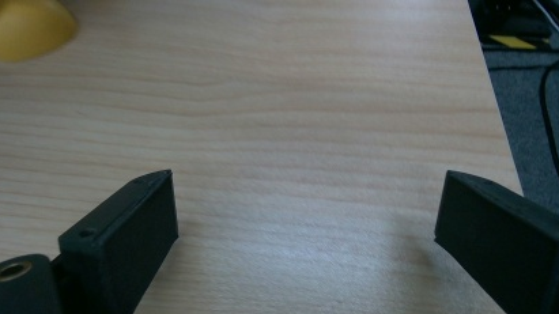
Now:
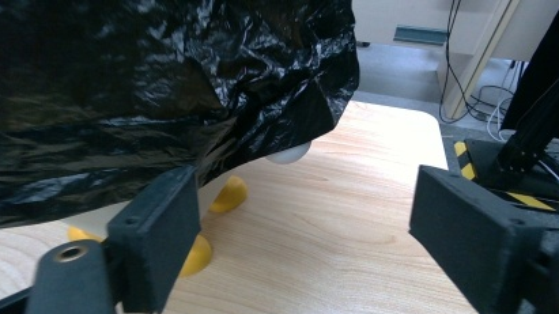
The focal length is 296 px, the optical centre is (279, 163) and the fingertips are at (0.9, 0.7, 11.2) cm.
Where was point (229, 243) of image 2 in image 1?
[101, 14]
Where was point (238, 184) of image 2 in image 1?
out of view
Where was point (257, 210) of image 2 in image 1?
out of view
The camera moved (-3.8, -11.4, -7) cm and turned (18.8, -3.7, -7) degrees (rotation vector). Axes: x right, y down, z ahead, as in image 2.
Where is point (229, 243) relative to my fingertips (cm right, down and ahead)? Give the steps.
Match in image 1: (101, 14)
Lens distortion: small
With the camera's turn undone = (101, 14) rotated by (-18.8, 3.7, 7) degrees = (154, 108)
Disparity in y = 108 - 243 = -135 px
Pixels from centre = 108 - 163 = -55 px
Depth = (focal length * move down - pixels from centre * move ahead) / disparity = (296 * (-11.4) - (-55) * (-7)) / (-135) = (-3374.4 - 385) / (-135) = -3759.4 / (-135) = 27.8 cm
Right of the camera ~ -4.7 cm
Down from the camera ~ 7.7 cm
From the fingertips = (right, down, depth) - fingertips = (-4.7, 7.7, 27.8) - (0.9, 0.7, 11.2) = (-5.6, 7.0, 16.6) cm
Between the fingers? no
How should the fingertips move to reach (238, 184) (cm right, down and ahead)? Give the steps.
Match in image 1: out of view, so can't triangulate
Estimated depth ~ 31.0 cm
Right of the camera = (x - centre x) * depth / focal length = (238 - 279) * 31.0 / 296 = -4.3 cm
Down from the camera = (y - centre y) * depth / focal length = (184 - 163) * 31.0 / 296 = 2.2 cm
From the fingertips = (right, down, depth) - fingertips = (-4.3, 2.2, 31.0) - (0.9, 0.7, 11.2) = (-5.2, 1.5, 19.8) cm
Between the fingers? no
